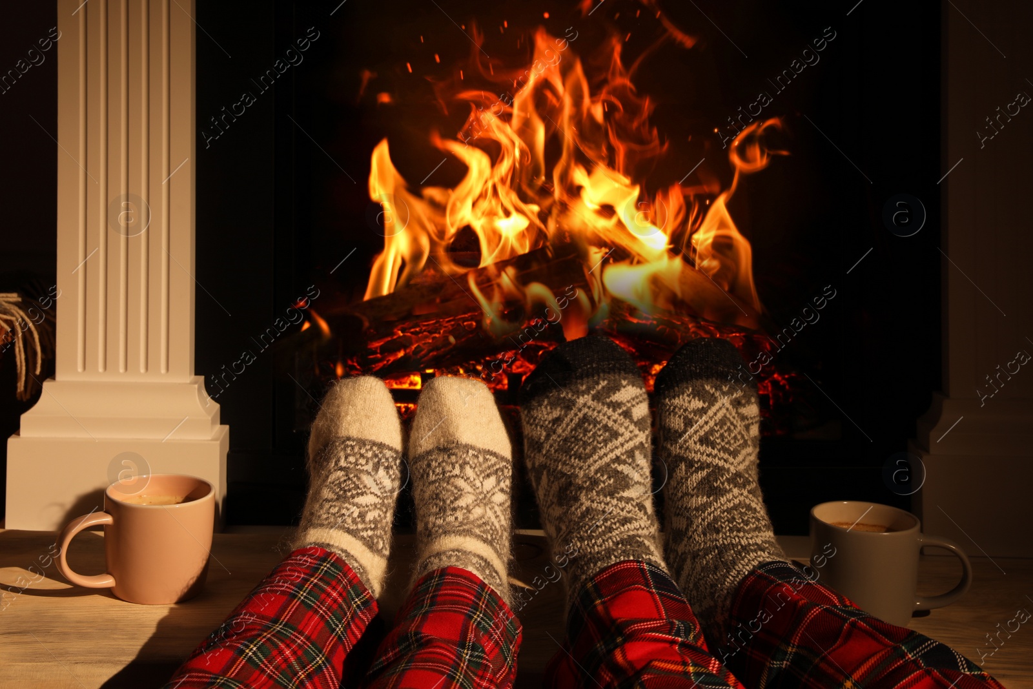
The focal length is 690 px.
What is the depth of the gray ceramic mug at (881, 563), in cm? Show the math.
Edges: (811, 509), (951, 603)
Physical size ~ 17.9 cm
Size in the image = sqrt((951 - 811)**2 + (603 - 509)**2) = 169 px
Depth = focal length * physical size / size in the image = 690 * 17.9 / 169 = 73.1 cm
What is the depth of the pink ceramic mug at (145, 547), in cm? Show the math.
Edges: (58, 540), (211, 540)
Physical size ~ 17.4 cm
Size in the image = 211 - 58 = 153 px
Depth = focal length * physical size / size in the image = 690 * 17.4 / 153 = 78.5 cm
